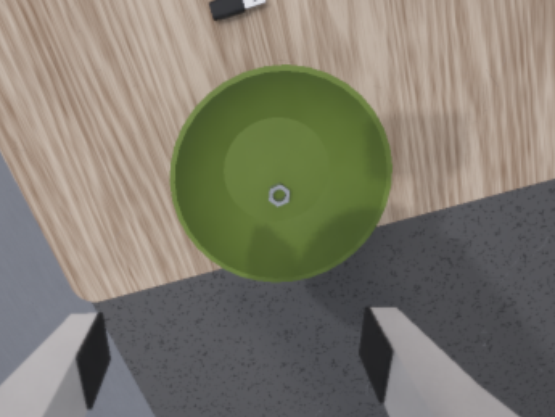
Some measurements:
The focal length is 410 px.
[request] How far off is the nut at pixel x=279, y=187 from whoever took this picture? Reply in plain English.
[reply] The camera sees the nut at pixel x=279, y=187 at a depth of 268 mm.
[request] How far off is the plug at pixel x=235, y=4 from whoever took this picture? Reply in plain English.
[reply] The camera sees the plug at pixel x=235, y=4 at a depth of 233 mm.
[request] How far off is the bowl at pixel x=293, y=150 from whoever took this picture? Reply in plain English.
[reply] The camera sees the bowl at pixel x=293, y=150 at a depth of 269 mm.
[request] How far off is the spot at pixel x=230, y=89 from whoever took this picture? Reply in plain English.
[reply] The camera sees the spot at pixel x=230, y=89 at a depth of 228 mm.
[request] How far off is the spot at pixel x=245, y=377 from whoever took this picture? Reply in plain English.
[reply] The camera sees the spot at pixel x=245, y=377 at a depth of 327 mm.
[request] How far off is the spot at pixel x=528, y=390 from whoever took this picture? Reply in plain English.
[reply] The camera sees the spot at pixel x=528, y=390 at a depth of 351 mm.
